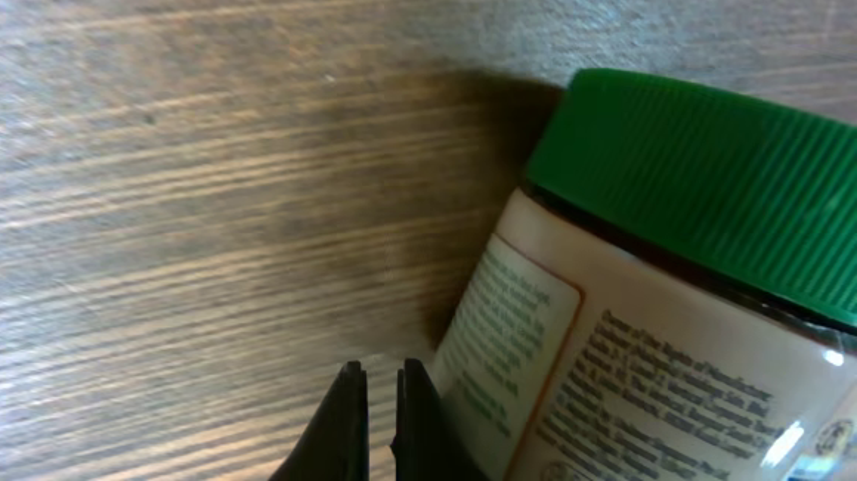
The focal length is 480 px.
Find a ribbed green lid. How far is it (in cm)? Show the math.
Pixel: (711, 168)
Edges: (687, 257), (752, 98)
Span in pixels = √((752 − 687)² + (257 − 98)²) = 172 px
Physical span ≈ 2.2 cm
Depth = focal length × physical span / span in pixels = 480 × 2.2 / 172 = 6.1 cm
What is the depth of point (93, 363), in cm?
10.5
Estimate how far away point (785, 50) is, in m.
0.125
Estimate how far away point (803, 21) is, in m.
0.123
